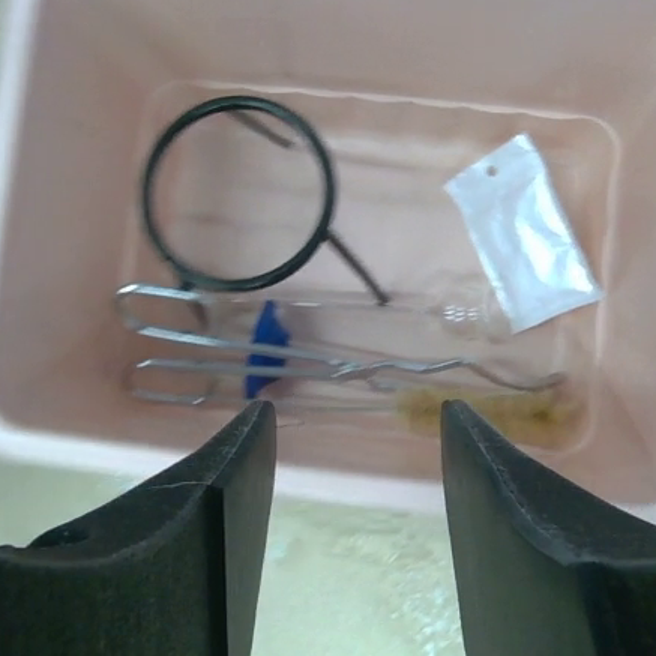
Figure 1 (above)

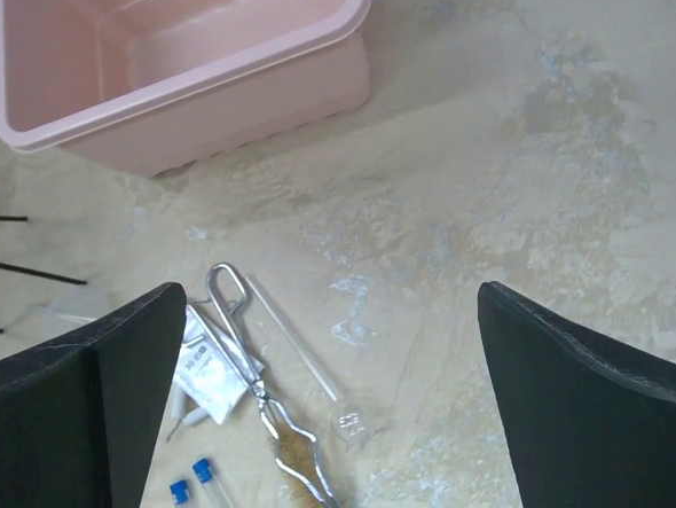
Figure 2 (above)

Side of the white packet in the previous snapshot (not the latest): right.
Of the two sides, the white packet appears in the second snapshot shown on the left.
